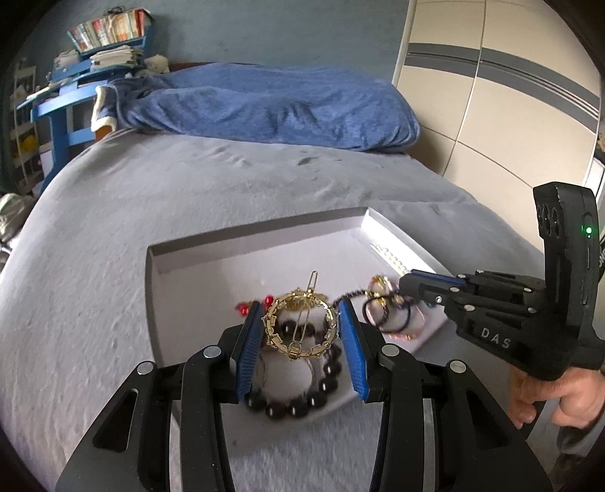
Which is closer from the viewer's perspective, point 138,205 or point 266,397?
point 266,397

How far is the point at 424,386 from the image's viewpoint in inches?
2.42

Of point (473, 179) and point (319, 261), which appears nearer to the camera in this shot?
point (319, 261)

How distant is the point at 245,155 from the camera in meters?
0.550

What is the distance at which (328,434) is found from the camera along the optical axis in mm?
125

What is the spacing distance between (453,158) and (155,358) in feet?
5.581

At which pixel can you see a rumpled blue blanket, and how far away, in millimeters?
(265,102), 744 millimeters

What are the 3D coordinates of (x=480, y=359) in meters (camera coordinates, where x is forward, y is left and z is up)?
(0.184, -0.199, -0.123)

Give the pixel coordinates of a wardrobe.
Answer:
[511,95]

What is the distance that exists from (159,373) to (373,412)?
154 millimetres

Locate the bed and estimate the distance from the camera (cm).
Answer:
(151,189), 34.2 cm

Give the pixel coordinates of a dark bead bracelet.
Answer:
[299,407]

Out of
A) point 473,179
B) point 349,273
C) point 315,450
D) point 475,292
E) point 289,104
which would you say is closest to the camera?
point 315,450

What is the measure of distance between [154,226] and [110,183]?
220mm

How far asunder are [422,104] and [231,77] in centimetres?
140.0

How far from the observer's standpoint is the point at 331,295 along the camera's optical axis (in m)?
0.231

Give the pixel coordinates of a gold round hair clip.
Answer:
(301, 322)

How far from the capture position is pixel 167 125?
2.115 ft

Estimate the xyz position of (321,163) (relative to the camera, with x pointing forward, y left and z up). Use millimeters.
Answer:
(603, -51, 237)

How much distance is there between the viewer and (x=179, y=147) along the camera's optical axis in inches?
22.02

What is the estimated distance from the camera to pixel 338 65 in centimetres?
133.1

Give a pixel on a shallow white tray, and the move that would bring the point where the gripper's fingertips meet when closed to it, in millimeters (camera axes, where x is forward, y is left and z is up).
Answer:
(265, 242), offset (134, 42, 43)

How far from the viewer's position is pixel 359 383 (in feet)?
0.231
